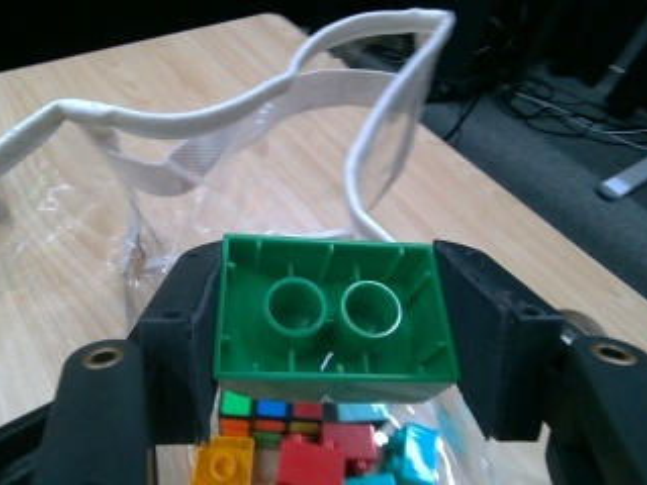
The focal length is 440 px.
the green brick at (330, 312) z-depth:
9.1cm
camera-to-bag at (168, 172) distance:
18.6cm
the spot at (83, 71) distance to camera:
46.7cm
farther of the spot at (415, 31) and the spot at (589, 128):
The spot at (589, 128)
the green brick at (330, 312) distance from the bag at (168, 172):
12.5cm
